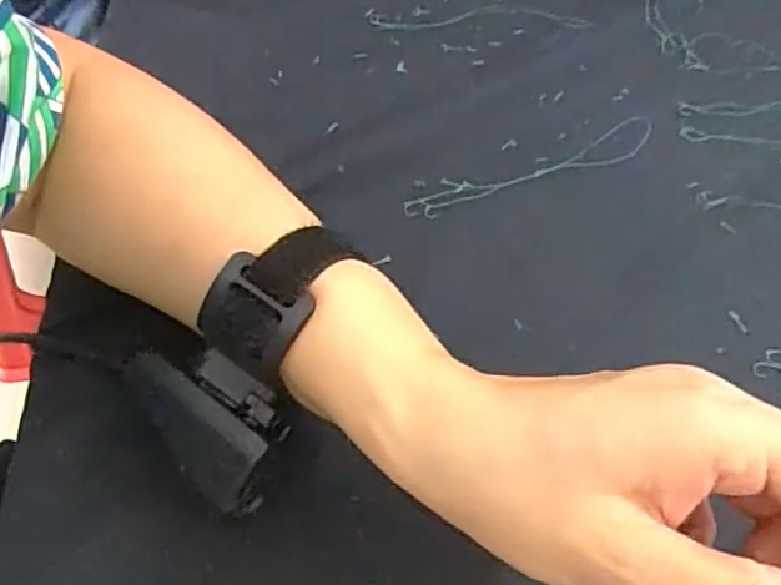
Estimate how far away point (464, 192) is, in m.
0.402
